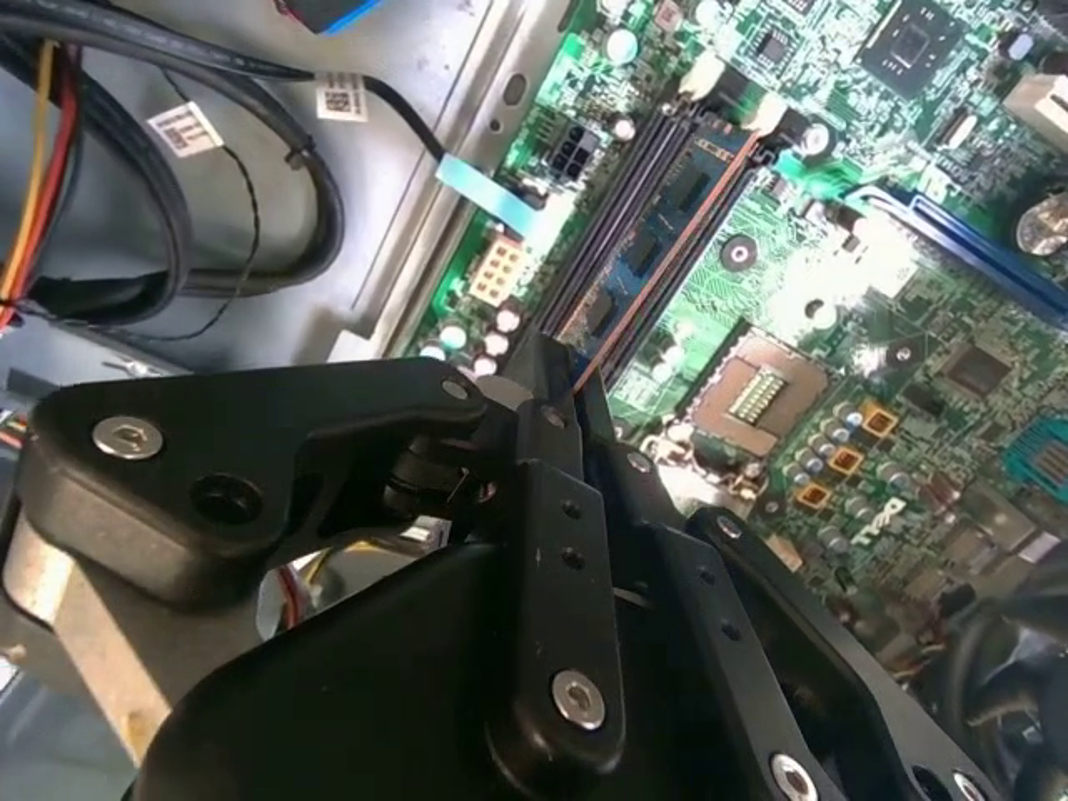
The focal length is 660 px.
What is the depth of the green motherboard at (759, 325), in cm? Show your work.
True size ~ 21.8 cm
Edges: (421, 325), (1057, 325)
Apparent size = 1057 - 421 = 636 px
Depth = focal length * true size / apparent size = 660 * 21.8 / 636 = 22.6 cm
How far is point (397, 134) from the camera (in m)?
0.203
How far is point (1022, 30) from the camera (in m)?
0.187
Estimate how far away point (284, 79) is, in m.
0.179
